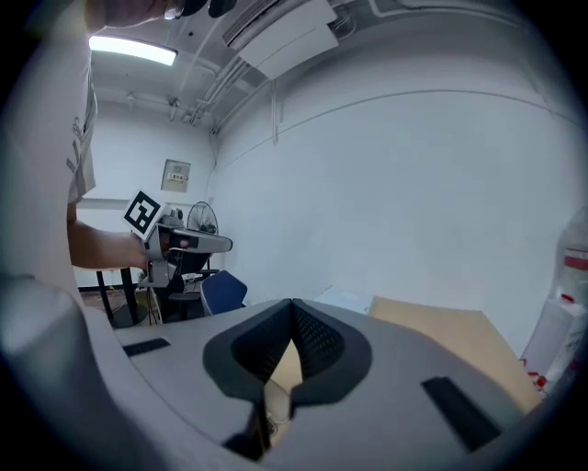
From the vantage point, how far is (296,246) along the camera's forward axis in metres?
1.18

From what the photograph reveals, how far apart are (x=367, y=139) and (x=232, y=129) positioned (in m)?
2.38

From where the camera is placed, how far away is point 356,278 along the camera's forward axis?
85.7 centimetres

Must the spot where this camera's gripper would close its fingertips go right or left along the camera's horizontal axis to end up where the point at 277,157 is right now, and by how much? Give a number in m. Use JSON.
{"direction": "left", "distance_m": 0.161}

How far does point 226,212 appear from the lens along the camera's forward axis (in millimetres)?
2002

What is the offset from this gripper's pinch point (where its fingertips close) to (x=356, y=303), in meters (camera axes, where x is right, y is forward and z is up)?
(0.304, 0.475, -0.283)

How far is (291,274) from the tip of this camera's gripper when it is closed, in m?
1.15

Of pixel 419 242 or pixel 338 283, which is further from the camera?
pixel 338 283

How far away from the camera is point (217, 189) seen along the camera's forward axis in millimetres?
2269

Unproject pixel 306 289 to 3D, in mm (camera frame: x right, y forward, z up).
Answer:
(102, 1113, -481)

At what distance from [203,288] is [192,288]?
2.17 meters

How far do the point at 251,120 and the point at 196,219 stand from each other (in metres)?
1.67

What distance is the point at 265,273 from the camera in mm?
1427

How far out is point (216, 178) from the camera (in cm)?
234.0

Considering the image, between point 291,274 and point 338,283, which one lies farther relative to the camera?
point 291,274

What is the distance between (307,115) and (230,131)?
6.049ft

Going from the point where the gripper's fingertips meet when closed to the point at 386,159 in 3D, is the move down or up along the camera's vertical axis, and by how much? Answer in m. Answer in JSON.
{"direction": "up", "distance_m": 0.518}

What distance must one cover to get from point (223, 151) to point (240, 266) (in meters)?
2.12

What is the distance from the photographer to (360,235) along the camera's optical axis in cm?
85.2

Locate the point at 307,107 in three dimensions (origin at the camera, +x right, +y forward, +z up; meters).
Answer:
(0.129, 1.092, 1.237)

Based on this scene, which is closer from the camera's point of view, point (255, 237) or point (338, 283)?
point (338, 283)

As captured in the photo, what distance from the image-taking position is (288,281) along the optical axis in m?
1.23

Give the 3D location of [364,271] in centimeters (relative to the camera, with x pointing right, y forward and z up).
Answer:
(45.7, 83.0, -25.9)

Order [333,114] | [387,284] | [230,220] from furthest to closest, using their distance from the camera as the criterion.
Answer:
[230,220] > [333,114] > [387,284]

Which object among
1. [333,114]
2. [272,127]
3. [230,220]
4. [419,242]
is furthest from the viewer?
[230,220]

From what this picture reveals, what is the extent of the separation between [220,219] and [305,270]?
1.78 meters

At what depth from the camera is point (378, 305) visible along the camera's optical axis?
647mm
